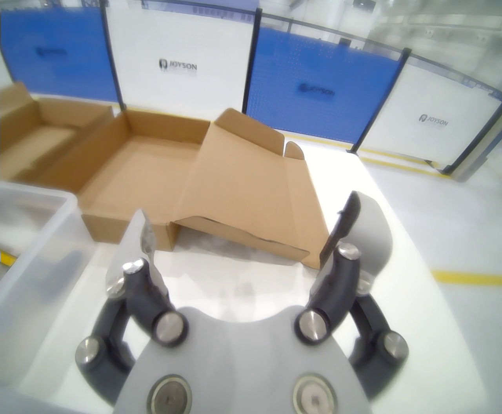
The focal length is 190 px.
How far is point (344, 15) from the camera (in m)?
1.612
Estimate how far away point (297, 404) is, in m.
0.042
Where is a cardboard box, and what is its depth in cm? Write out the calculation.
Location: (227, 178)
Edges: (56, 162), (315, 193)
Span in pixels = √((315 - 56)² + (193 - 162)²) = 261 px
Physical span ≈ 49.0 cm
Distance = focal length · physical span / span in pixels = 190 · 49.0 / 261 = 35.7 cm
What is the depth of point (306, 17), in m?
1.643
